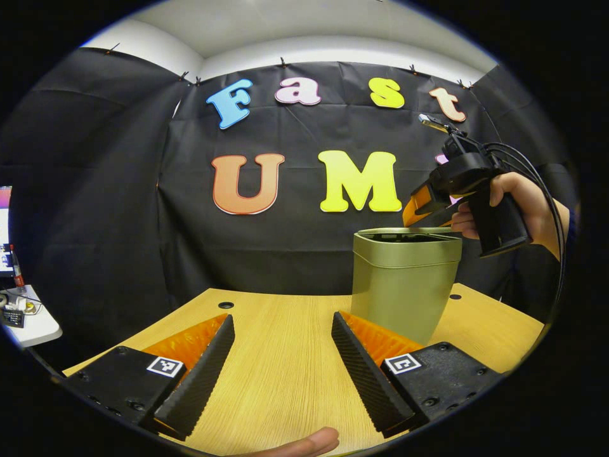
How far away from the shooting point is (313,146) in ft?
2.594

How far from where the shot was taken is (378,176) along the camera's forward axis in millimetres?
771

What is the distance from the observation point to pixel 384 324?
299 mm

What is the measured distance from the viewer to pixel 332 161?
0.788 m

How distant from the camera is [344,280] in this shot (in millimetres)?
754

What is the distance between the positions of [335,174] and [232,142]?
461 millimetres

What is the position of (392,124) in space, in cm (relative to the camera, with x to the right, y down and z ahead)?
(42.5, -54.8, 76.4)

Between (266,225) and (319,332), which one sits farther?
(266,225)

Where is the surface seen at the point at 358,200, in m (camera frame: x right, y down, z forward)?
(0.212, -0.123, 0.774)

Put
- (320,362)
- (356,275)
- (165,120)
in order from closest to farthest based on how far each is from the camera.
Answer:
(320,362) < (356,275) < (165,120)

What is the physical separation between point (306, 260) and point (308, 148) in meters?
0.516

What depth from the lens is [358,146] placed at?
2.569ft

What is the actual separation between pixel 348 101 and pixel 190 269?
1.127 meters

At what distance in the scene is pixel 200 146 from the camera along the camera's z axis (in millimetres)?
727

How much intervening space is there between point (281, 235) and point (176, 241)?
0.448 m

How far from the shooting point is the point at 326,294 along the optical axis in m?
0.757

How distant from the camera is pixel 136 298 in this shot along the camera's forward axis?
1.760 feet

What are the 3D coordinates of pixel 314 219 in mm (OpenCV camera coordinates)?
(40, -37, 768)

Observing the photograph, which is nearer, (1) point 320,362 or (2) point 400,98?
(1) point 320,362

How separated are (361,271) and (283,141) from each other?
2.216 feet

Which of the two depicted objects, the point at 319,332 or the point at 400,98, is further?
the point at 400,98

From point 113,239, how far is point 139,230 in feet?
0.406

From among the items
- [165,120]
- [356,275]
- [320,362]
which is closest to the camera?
[320,362]
